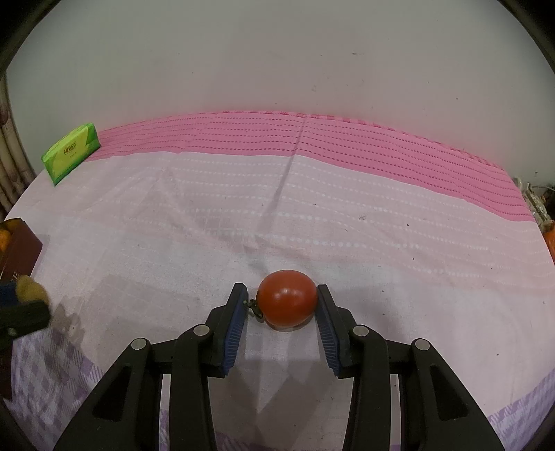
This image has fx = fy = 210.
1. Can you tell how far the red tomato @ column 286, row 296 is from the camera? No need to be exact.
approx. 10 cm
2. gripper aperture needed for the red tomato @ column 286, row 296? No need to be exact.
approx. 3 cm
